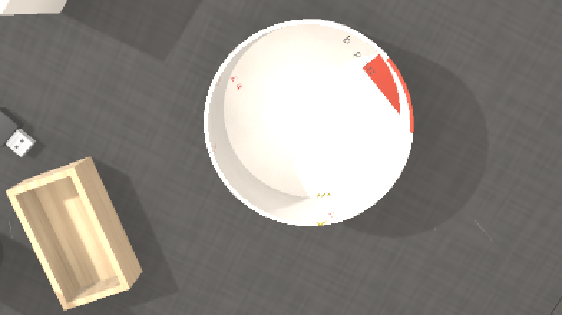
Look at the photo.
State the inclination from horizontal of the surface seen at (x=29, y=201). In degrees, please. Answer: 90
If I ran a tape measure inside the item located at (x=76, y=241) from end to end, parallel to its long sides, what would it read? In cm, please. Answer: 7.2
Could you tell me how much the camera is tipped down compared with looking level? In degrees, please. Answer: 75
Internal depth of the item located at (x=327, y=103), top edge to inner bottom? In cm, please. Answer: 4.3
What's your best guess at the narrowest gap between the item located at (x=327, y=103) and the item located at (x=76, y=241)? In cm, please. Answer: 8.2
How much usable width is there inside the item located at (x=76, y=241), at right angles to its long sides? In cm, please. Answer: 3.6
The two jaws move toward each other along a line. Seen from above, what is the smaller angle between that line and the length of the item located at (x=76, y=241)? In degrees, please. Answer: 70
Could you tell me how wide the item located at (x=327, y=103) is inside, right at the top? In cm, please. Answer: 10.4
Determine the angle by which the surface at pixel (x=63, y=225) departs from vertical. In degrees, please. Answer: 90
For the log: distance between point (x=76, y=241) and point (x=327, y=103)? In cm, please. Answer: 17.8
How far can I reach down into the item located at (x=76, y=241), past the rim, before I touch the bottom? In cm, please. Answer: 2.2
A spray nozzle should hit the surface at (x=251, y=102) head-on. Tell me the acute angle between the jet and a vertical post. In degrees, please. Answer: 0
